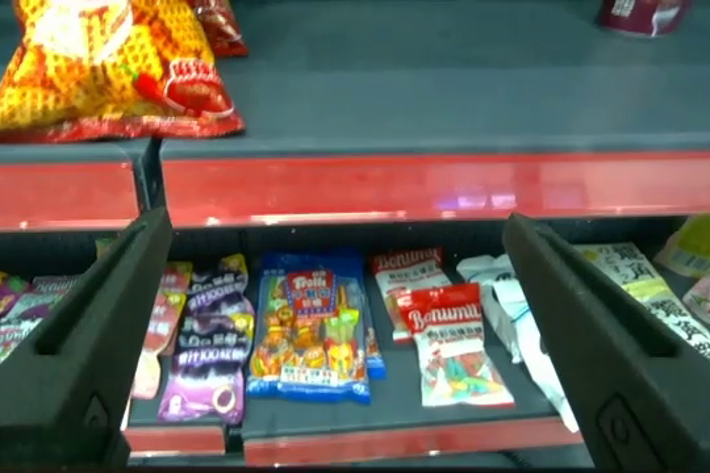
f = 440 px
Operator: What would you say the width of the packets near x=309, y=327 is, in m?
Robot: Roughly 0.134 m
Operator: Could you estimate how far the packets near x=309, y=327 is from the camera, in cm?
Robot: Roughly 52.6 cm
